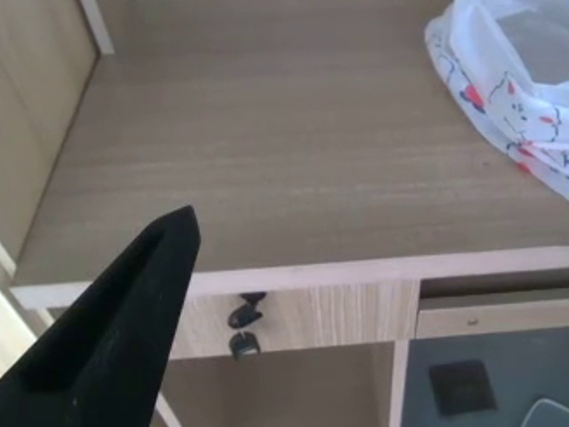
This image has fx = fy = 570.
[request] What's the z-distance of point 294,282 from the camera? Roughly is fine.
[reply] about 0.45 m
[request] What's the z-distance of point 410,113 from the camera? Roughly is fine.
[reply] about 0.56 m
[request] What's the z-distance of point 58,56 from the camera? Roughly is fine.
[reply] about 0.58 m
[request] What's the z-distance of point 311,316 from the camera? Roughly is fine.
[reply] about 0.52 m
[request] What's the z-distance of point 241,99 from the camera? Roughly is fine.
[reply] about 0.60 m
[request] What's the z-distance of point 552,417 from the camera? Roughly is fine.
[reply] about 1.01 m
